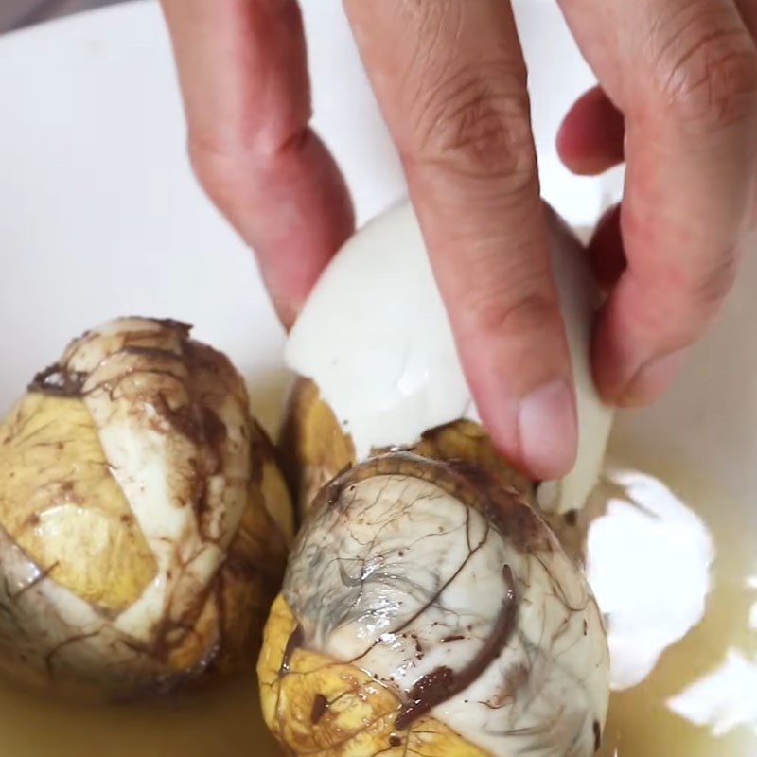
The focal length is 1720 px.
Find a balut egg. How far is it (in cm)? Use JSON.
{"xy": [417, 367], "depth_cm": 23.8}
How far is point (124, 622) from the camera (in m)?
0.23
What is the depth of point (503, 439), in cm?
23.2
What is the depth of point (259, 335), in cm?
32.1
